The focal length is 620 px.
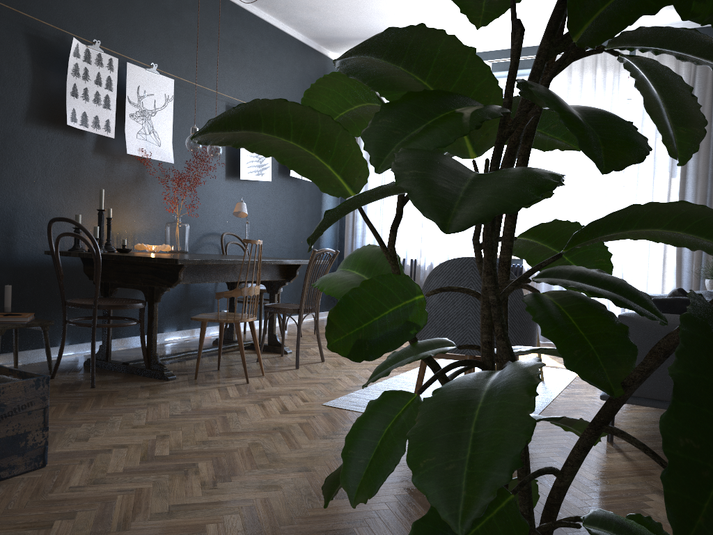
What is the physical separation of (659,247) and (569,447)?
352 cm

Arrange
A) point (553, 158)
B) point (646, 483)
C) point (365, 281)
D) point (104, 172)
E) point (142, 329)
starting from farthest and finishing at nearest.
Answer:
point (553, 158) → point (104, 172) → point (142, 329) → point (646, 483) → point (365, 281)

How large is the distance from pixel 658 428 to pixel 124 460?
2.50m

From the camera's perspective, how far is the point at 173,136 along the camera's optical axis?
4932 millimetres

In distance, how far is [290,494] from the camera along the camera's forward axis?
6.72 ft

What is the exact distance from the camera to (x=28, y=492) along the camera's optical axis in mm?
1961

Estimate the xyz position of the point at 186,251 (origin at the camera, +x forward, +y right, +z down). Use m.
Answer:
(4.69, -1.29, -0.19)

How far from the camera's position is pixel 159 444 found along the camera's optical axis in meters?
2.49

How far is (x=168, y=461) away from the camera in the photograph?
2.30 m

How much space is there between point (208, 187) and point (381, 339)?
4824 millimetres

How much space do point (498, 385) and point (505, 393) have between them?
0.08 feet

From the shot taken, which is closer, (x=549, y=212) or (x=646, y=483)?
(x=646, y=483)

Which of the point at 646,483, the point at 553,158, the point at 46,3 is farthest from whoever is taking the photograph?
the point at 553,158

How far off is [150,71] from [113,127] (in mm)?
563

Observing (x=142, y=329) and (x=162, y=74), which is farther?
(x=162, y=74)

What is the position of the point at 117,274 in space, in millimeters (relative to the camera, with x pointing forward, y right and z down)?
(3806, -1475, -16)

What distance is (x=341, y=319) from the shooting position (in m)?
0.74

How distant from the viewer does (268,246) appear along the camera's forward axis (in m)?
6.13

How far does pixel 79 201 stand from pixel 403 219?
11.5 ft

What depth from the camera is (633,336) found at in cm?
267

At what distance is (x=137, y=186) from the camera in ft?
15.2

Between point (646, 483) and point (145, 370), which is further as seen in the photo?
point (145, 370)

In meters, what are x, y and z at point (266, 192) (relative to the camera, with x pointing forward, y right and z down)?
(6.05, -0.88, -0.83)
